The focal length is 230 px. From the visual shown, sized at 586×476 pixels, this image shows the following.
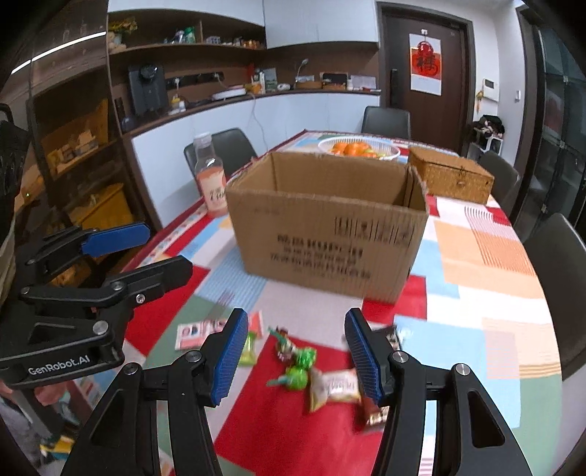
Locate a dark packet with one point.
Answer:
(392, 335)

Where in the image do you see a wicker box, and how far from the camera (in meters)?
(450, 175), 0.468 meters

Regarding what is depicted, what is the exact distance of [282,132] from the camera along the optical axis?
1.91 metres

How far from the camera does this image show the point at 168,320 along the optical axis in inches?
11.40

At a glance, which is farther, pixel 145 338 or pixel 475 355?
pixel 145 338

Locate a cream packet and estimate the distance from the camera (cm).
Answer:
(335,388), 18.8 cm

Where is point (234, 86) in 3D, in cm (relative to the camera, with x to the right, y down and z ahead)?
(-50.6, -137.9, 145.7)

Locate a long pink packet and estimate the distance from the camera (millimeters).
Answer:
(193, 333), 264 millimeters

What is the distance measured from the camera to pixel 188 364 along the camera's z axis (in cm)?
7.1

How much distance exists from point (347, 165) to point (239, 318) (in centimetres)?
28.8

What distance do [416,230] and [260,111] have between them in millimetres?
1736

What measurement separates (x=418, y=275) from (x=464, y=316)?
0.10 meters

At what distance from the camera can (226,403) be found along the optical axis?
203mm

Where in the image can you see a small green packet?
(249, 347)

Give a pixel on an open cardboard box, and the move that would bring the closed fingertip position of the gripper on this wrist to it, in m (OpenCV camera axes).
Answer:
[329, 234], offset (0.035, -0.056, 0.111)

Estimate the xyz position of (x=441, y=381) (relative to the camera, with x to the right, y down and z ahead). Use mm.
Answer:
(56, 50, 63)

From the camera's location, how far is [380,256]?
236 mm

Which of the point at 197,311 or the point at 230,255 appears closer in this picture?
the point at 197,311

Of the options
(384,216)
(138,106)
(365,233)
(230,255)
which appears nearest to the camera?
(384,216)

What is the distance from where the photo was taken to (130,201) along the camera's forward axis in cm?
92.8

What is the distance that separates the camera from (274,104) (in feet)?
5.41

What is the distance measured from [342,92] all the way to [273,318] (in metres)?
2.00

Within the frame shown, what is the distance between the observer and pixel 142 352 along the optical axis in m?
0.25
